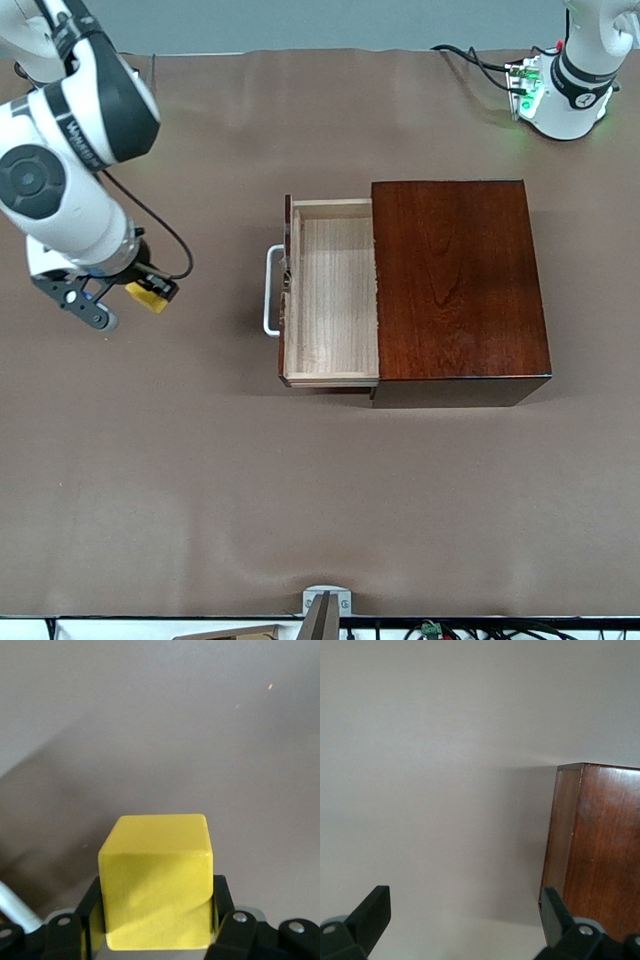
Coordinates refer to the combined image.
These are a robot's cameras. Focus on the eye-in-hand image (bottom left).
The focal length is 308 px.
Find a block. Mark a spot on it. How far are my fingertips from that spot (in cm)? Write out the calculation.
Where the fingertips would meet: pixel (160, 890), depth ≈ 16.4 cm
Block: pixel (155, 880), depth ≈ 13.6 cm
Ahead = object depth − fingertip depth = 13.6 − 16.4 = -2.8 cm
Right of the fingertips ≈ 0.0 cm
Down from the fingertips ≈ -1.5 cm
Total distance = √(ahead² + right² + down²) = √((-2.8)² + 0.0² + (-1.5)²) = 3.2 cm
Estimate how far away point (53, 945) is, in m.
0.10
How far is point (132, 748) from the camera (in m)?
0.38
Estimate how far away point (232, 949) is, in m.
0.09
